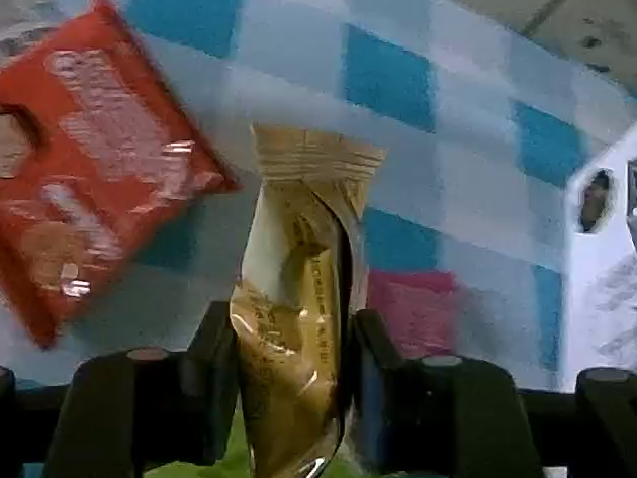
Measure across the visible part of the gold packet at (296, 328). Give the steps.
Physical span: about 1.9 cm
Edges: (230, 320), (341, 335)
Span in pixels = sqrt((341 - 230)^2 + (335 - 320)^2) = 112 px
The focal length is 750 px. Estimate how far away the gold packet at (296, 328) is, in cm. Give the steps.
Depth = focal length * physical span / span in pixels = 750 * 1.9 / 112 = 12.7 cm
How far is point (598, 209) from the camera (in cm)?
36.1
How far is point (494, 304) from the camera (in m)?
0.333
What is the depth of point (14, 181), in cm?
23.7
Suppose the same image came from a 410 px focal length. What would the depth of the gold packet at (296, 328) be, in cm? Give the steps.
Depth = focal length * physical span / span in pixels = 410 * 1.9 / 112 = 7.0 cm
